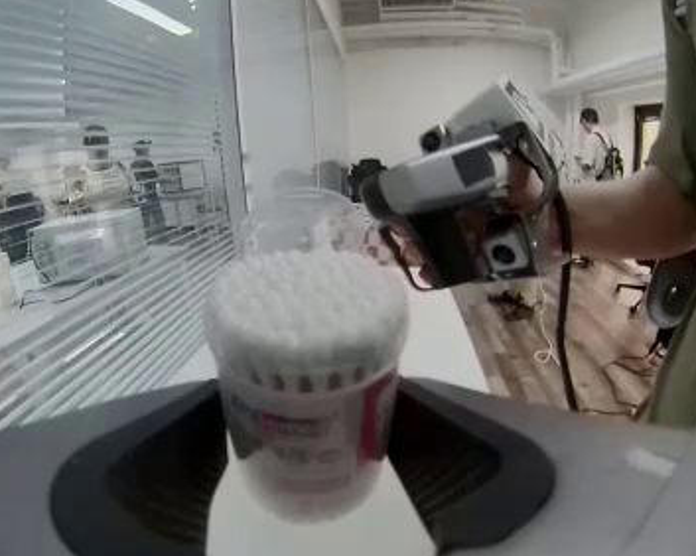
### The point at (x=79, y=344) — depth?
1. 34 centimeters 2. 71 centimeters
1.

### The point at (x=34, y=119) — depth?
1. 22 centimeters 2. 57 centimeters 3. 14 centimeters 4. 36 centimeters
1.

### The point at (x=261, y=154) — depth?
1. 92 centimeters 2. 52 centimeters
1.

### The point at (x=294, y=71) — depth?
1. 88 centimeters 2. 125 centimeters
2.

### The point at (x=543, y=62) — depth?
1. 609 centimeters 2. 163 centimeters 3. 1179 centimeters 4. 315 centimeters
4.

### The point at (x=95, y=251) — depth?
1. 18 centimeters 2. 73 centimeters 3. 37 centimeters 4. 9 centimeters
3.

